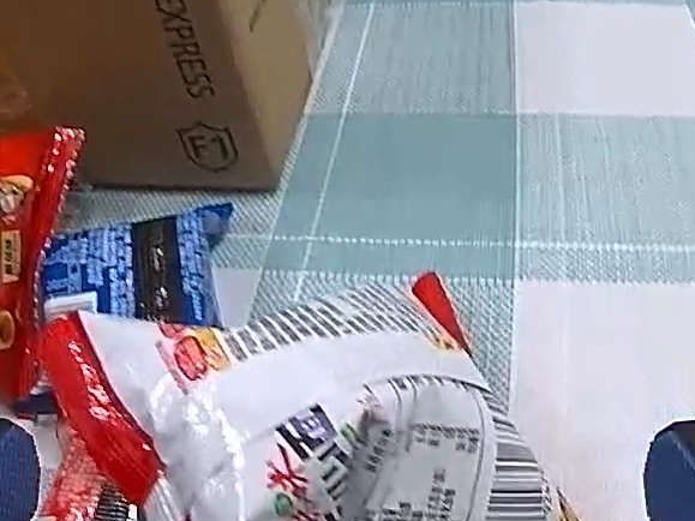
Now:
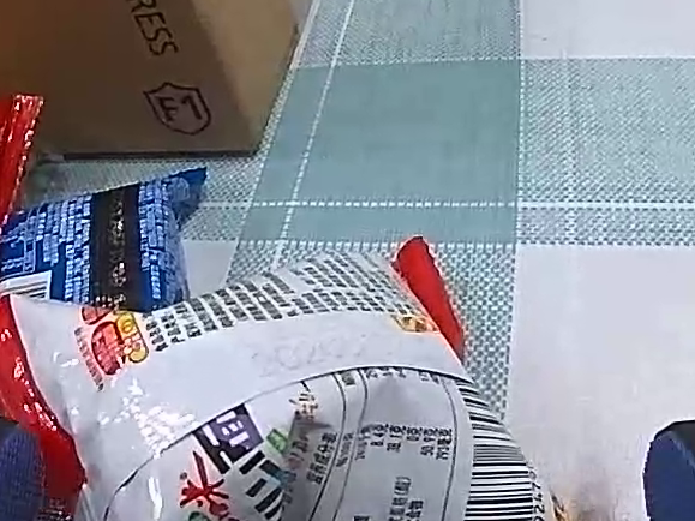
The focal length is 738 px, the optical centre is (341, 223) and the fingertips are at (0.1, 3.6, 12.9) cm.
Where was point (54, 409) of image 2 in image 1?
[134, 413]
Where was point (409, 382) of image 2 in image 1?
[447, 389]
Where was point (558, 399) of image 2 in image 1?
[552, 415]
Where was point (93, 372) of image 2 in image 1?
[177, 379]
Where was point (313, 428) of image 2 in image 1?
[374, 424]
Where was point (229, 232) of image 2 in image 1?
[253, 262]
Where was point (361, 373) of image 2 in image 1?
[410, 380]
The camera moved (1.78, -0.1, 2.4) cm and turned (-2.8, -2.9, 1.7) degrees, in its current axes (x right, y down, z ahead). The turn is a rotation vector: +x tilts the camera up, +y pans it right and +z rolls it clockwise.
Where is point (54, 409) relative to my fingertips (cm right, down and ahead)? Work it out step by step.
Same point in image 1: (134, 413)
Lens distortion: too large to triangulate
Depth by eye ≈ 12.3 cm
Right of the camera ≈ -5.2 cm
Down from the camera ≈ 3.4 cm
From the fingertips = (right, down, depth) - fingertips = (-5.2, 3.4, 12.3) - (0.1, 3.6, 12.9) = (-5.3, -0.2, -0.6) cm
Between the fingers? no
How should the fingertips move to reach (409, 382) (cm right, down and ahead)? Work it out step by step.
Same point in image 1: (447, 389)
Lens distortion: small
Corrected for the turn = (447, 389) rotated by (2.8, 2.9, -1.7) degrees = (489, 349)
Disparity in x = 489 - 409 = 80 px
Pixels from centre = 489 - 341 = 148 px
Depth = (focal length × move right - pixels from centre × move ahead) / disparity = (738 × 1.78 - 148 × 2.4) / 80 = (1313.64 - 355.2) / 80 = 958.44 / 80 = 12.0 cm
Right of the camera = (x - centre x) × depth / focal length = (409 - 341) × 12.0 / 738 = 1.1 cm
Down from the camera = (y - centre y) × depth / focal length = (382 - 223) × 12.0 / 738 = 2.6 cm
From the fingertips = (right, down, depth) - fingertips = (1.1, 2.6, 12.0) - (0.1, 3.6, 12.9) = (1.0, -1.0, -0.9) cm
Between the fingers? maybe
